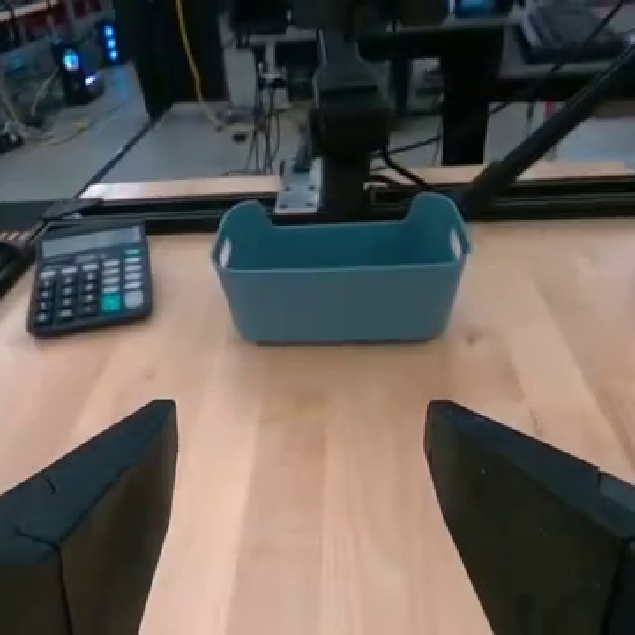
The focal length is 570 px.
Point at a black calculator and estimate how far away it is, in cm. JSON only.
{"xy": [90, 293], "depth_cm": 55.4}
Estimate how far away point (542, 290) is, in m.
0.52
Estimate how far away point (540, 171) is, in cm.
72.8
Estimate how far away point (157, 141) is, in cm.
418.3
